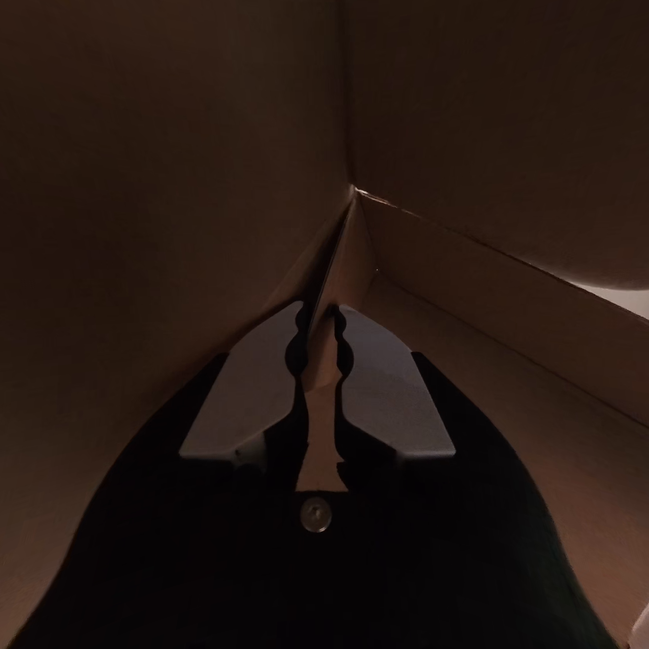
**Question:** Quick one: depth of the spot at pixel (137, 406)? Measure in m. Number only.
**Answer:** 0.080

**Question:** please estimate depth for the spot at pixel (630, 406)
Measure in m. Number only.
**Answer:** 0.143

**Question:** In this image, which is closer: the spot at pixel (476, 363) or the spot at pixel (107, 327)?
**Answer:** spot at pixel (107, 327)

